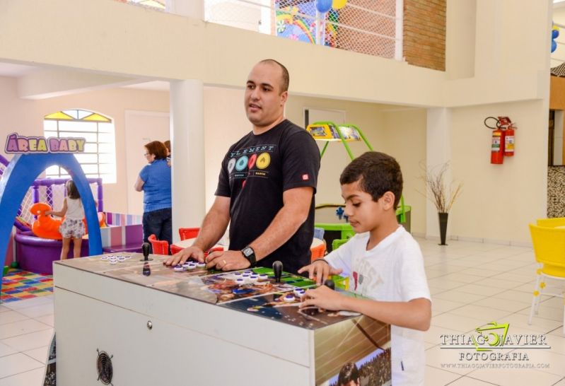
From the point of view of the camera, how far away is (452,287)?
6.45 m

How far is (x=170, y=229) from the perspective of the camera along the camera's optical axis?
6.73 m

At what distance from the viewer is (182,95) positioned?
5.90m

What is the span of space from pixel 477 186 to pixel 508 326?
18.4 feet

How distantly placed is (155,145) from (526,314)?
4.50m

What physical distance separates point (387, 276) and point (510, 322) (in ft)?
12.3

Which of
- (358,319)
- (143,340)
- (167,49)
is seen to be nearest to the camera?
(358,319)

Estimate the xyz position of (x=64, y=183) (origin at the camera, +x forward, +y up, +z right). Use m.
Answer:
(8.74, 0.15, -3.48)

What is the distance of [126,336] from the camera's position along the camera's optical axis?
6.19ft

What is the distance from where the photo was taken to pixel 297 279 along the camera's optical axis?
1.88 m

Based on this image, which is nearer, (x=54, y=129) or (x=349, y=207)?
(x=349, y=207)

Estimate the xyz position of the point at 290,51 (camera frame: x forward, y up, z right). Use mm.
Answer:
(7043, 1814, 100)

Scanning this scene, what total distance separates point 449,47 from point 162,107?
575cm

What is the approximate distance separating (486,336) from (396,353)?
3.31 m

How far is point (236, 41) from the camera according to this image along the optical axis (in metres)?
6.38

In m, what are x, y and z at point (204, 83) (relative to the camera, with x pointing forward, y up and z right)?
(6.15, 1.23, -0.87)

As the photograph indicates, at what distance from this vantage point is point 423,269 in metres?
1.66

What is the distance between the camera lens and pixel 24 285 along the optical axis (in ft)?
22.2

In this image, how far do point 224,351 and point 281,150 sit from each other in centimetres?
100

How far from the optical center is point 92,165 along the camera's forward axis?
32.5 ft

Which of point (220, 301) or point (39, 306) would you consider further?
point (39, 306)

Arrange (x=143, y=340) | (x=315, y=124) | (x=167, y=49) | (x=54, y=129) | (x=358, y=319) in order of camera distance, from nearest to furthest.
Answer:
(x=358, y=319)
(x=143, y=340)
(x=167, y=49)
(x=315, y=124)
(x=54, y=129)

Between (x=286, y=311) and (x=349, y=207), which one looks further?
(x=349, y=207)
